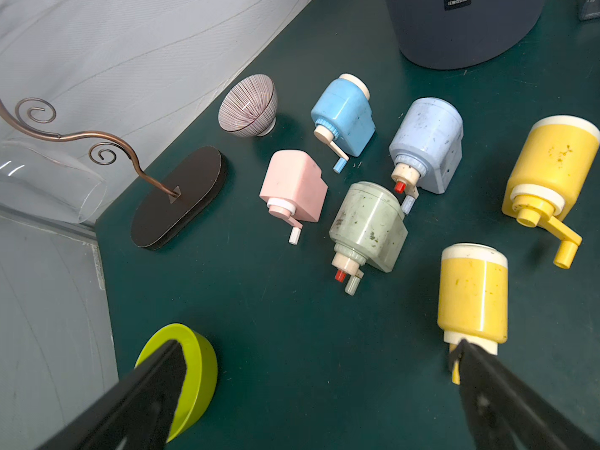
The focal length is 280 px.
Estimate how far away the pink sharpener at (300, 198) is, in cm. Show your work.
Actual span ≈ 9.5 cm
Edge pixels: (272, 157), (316, 222)
Apparent span = √((316 - 272)² + (222 - 157)²) = 78 px
Distance = focal length × actual span / apparent span = 280 × 9.5 / 78 = 34.1 cm
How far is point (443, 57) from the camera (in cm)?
37.4
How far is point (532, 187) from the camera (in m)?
0.22
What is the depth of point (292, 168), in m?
0.34
